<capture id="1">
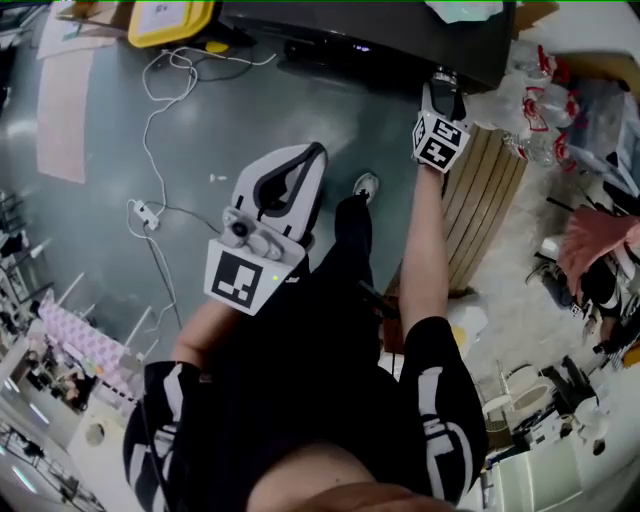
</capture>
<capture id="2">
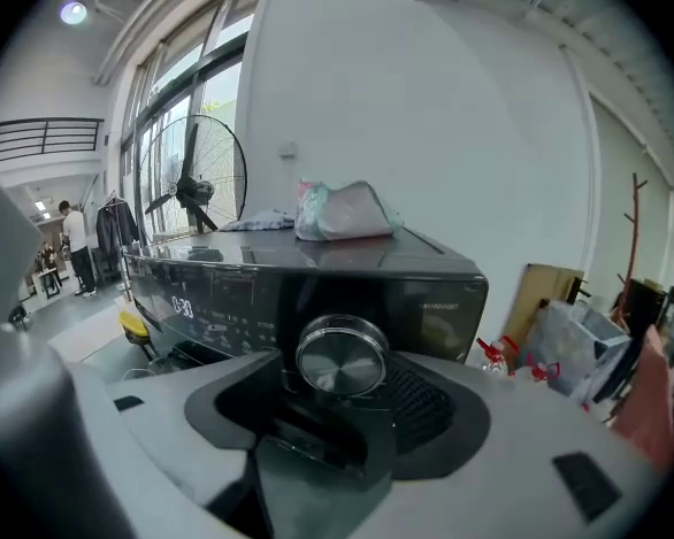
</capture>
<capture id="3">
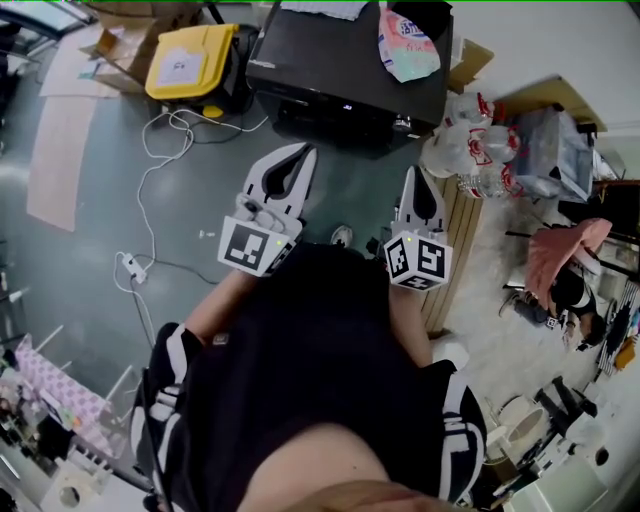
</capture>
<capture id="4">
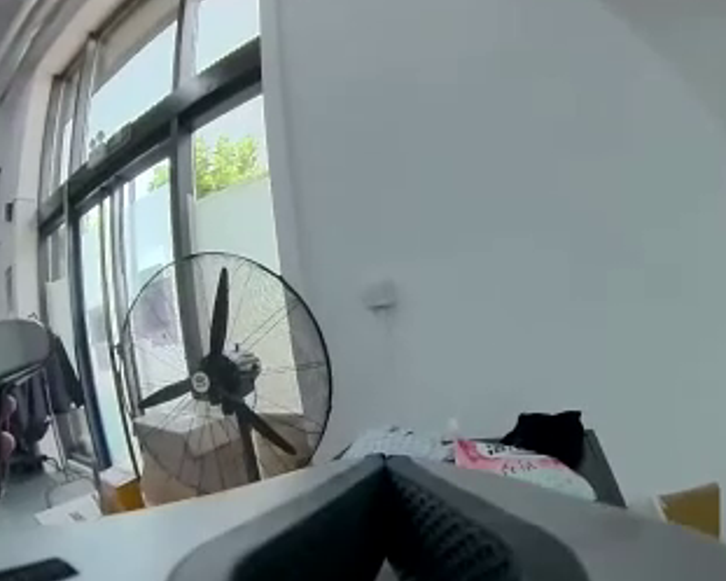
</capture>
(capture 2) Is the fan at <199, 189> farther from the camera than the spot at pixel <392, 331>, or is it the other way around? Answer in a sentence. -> The fan at <199, 189> lies farther out.
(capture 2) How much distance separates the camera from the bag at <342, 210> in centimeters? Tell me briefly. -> Approximately 19.4 cm.
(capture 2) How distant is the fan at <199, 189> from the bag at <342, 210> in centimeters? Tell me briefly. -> 97.8 cm
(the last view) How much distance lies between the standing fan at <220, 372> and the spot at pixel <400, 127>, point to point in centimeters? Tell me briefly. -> Around 101.6 cm.
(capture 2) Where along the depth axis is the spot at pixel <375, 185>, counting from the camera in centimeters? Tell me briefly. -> Estimated at 79.0 cm.
